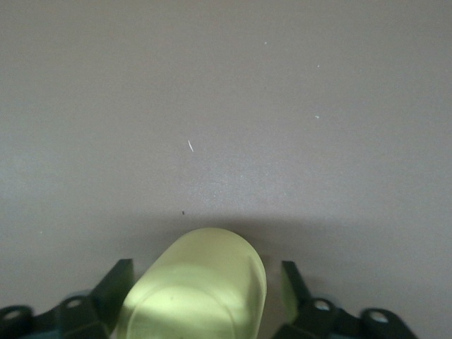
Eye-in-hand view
Determine how far the end effector tips are from the yellow cup at 203,291.
[A] 1.4 inches [B] 0.8 inches [C] 2.2 inches [D] 0.5 inches
Answer:
C
